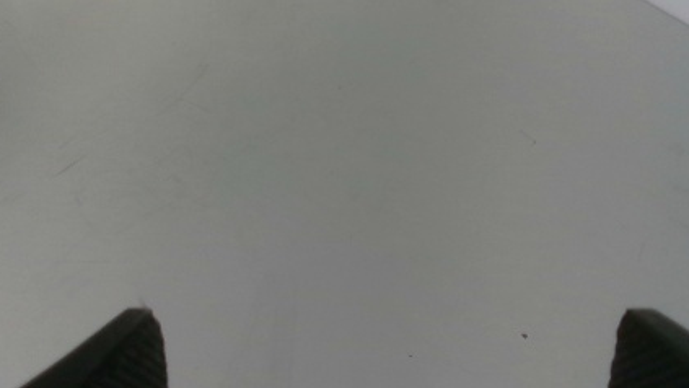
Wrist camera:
Question: Checking: how far is the spot at (671, 57) from the spot at (347, 279), in m? Digits only.
Answer: 0.337

Question: Using depth, how far is the spot at (144, 93) from the spot at (655, 97), in m? Digits only.
Answer: 0.382

Question: Length of the straight line joining the spot at (657, 118) and the spot at (452, 224), in m? Digits only.
Answer: 0.191

